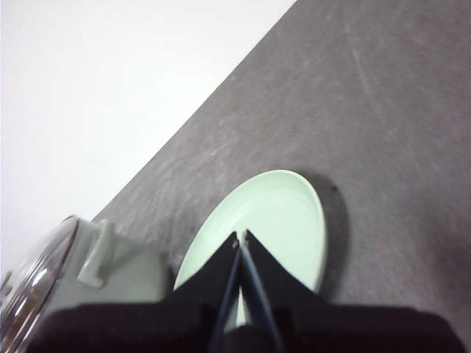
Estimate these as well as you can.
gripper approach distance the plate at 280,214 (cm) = 17.8
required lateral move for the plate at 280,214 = right
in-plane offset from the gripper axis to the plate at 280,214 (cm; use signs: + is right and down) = 3.9, 8.3
